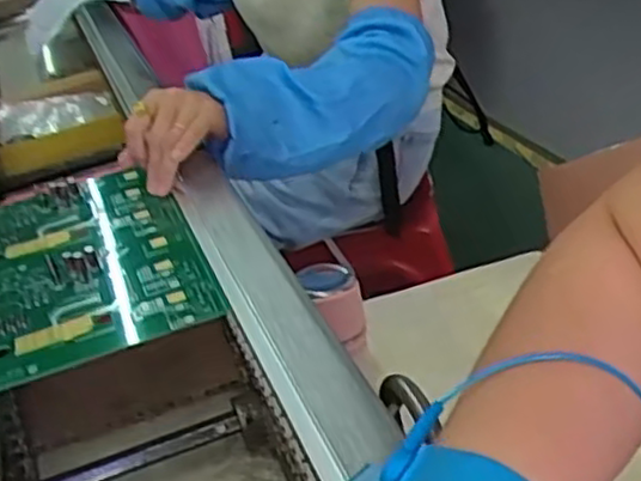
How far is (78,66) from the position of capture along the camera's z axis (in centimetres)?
156.7

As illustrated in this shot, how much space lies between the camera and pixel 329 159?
813 millimetres

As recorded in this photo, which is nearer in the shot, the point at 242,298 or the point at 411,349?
the point at 242,298

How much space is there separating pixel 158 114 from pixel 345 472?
40.7 centimetres

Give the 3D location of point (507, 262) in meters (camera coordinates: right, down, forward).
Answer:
(0.209, 0.025, 0.929)

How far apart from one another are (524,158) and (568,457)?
6.488 ft

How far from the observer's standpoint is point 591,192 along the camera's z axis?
1.213m

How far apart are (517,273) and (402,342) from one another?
6.88 inches

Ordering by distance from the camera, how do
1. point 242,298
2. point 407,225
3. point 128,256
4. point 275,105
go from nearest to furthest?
point 242,298 → point 128,256 → point 275,105 → point 407,225

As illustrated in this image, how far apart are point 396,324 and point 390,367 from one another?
61 mm

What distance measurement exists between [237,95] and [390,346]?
28.3 centimetres

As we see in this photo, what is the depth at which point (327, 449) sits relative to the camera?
0.421 metres

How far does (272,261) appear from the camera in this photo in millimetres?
564

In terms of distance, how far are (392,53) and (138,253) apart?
36.5 centimetres

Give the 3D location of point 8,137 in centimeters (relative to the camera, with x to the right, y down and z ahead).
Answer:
(-43.8, -14.5, 115.8)

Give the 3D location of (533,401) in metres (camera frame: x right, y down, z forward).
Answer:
(0.081, 0.061, 0.315)

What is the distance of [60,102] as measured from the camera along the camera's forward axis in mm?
1219

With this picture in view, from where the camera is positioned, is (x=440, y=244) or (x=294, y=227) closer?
(x=294, y=227)

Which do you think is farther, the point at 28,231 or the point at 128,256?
the point at 28,231

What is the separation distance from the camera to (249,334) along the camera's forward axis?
51.4 centimetres

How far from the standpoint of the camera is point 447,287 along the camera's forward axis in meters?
0.896

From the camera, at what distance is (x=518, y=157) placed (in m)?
2.173

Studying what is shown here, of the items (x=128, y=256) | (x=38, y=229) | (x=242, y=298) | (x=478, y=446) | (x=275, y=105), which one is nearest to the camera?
(x=478, y=446)
